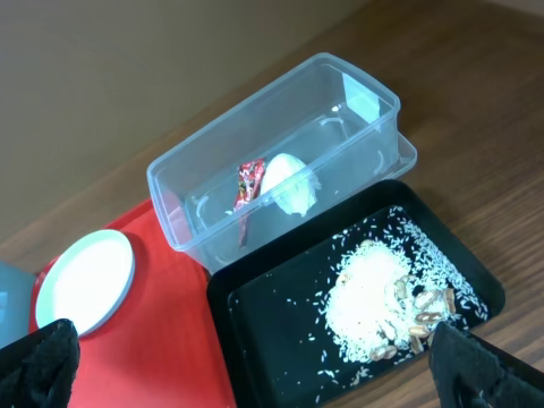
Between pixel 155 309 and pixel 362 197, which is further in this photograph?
pixel 155 309

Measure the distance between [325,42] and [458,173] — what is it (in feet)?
1.368

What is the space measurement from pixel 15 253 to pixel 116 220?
0.872ft

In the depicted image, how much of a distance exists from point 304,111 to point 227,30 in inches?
9.63

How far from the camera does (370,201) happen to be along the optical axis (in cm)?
45.7

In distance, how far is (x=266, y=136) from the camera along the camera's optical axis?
581mm

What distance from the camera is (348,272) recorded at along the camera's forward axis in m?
0.431

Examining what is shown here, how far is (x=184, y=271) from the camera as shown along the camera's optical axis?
520 millimetres

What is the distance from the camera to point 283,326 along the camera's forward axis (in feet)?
1.383

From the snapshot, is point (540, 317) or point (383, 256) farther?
point (383, 256)

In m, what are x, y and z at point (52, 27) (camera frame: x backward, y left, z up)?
(-0.563, 0.349, 0.281)

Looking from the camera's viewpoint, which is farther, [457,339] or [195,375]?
[195,375]

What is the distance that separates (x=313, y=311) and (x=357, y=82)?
0.297 m

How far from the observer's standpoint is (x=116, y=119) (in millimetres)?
697

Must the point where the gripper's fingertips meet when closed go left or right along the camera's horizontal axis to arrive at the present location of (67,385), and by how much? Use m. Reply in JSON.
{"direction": "left", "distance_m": 0.046}

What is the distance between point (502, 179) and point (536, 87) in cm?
15.8

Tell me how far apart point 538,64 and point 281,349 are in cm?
50.9

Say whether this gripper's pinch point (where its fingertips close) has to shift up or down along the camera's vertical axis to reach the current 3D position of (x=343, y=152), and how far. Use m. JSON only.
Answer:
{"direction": "up", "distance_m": 0.095}

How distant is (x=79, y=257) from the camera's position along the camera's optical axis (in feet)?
2.017

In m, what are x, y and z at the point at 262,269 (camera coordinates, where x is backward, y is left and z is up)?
(-0.467, 0.013, -0.082)

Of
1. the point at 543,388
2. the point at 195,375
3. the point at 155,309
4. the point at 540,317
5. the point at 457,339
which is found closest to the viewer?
the point at 543,388

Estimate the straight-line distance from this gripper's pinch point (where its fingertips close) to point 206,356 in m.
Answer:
0.375

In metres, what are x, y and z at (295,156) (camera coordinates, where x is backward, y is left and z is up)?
(-0.564, -0.035, 0.072)

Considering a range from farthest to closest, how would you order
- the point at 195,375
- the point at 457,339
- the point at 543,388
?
1. the point at 195,375
2. the point at 457,339
3. the point at 543,388

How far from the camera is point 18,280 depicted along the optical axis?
0.591 metres

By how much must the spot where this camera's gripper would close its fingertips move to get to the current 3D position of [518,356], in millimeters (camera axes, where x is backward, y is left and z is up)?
(-237, -221, -100)

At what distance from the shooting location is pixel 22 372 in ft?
0.231
